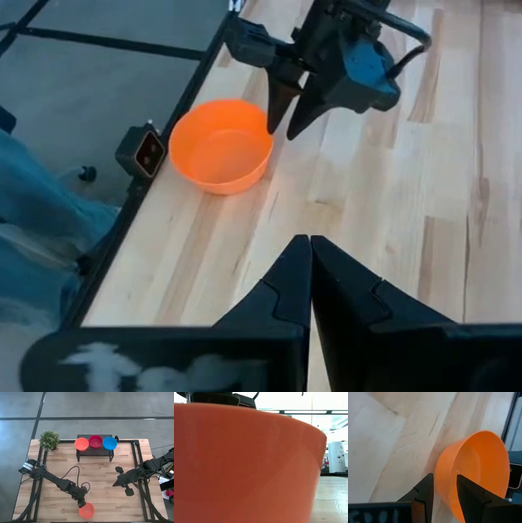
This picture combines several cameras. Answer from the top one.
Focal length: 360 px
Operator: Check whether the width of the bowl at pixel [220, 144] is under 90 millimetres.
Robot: No
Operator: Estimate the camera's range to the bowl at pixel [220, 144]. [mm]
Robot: 443 millimetres
